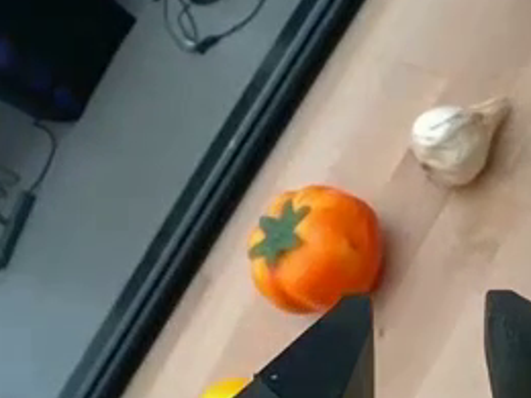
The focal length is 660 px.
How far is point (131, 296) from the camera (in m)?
1.876
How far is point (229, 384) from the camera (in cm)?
39.7
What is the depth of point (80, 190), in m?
2.210
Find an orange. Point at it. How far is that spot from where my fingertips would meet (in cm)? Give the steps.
Where the fingertips would meet: at (423, 328), depth ≈ 11.0 cm
Orange: at (313, 247), depth ≈ 37.2 cm
Forward = object depth - fingertip depth = 37.2 - 11.0 = 26.2 cm
Right of the fingertips ≈ -3.8 cm
Down from the fingertips ≈ 0.1 cm
Distance = sqrt(forward^2 + right^2 + down^2) = sqrt(26.2^2 + (-3.8)^2 + 0.1^2) = 26.5 cm
